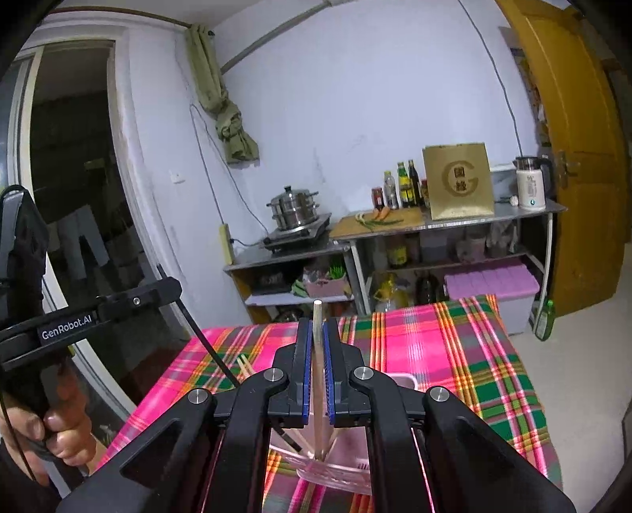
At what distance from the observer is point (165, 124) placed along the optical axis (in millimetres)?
981

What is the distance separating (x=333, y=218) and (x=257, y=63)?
1.230m

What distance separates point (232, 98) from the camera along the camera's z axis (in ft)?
4.593

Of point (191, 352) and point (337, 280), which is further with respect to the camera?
point (337, 280)

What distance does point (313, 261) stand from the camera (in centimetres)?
128.7

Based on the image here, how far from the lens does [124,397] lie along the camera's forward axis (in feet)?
2.277

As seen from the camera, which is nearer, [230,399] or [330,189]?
[230,399]

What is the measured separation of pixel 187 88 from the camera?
42.36 inches

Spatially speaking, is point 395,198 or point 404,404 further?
point 395,198

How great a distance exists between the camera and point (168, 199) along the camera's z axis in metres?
1.042

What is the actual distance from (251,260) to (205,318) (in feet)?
1.345

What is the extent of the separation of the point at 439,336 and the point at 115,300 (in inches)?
18.89

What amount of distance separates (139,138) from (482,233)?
1.904m

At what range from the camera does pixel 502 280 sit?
39.90 inches

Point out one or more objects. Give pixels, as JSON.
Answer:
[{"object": "dark glass doorway", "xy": [74, 177]}]

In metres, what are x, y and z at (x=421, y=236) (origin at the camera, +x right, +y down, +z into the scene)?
(0.594, -0.117, 1.287)

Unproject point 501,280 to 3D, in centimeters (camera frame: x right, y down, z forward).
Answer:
(98.2, 11.9, 101.7)

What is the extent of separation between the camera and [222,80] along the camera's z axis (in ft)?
4.059
